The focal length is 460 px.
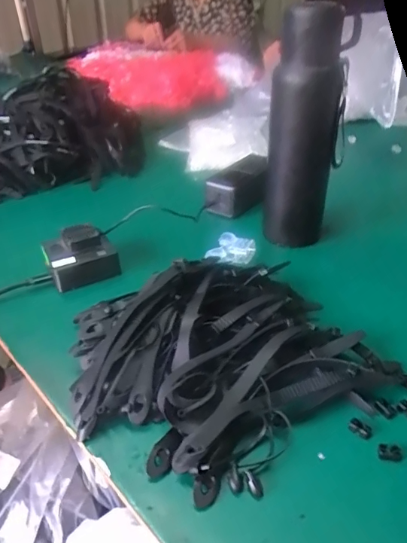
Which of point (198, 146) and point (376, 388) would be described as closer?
point (376, 388)

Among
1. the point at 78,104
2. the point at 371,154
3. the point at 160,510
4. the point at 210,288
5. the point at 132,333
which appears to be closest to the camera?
the point at 160,510

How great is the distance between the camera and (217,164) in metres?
0.823

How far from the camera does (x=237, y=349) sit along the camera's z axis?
1.355 ft

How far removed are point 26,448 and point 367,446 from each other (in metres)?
0.853

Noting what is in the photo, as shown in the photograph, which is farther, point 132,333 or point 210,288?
point 210,288

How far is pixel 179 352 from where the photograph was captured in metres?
0.403

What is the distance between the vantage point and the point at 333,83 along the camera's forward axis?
0.504 meters

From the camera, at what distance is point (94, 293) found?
0.546 meters

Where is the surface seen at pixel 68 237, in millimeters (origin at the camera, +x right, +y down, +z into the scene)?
(-161, -40, 550)

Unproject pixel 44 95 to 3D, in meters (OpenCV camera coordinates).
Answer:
(-0.270, -0.299, 0.788)

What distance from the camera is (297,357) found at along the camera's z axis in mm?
410

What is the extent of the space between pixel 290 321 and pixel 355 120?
68.4cm

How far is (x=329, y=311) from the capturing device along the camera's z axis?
51.9 centimetres

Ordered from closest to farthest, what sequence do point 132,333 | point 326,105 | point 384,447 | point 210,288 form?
point 384,447 < point 132,333 < point 210,288 < point 326,105

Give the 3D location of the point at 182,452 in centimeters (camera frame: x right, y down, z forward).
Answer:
(-1.6, 13.4, 34.2)

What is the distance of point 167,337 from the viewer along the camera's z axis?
40.9 centimetres

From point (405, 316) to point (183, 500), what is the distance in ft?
1.240

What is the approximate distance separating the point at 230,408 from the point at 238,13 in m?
1.857

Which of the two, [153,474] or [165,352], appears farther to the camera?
[165,352]

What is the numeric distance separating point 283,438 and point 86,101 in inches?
28.44

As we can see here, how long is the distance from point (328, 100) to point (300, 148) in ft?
0.194

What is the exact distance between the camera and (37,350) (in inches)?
19.94
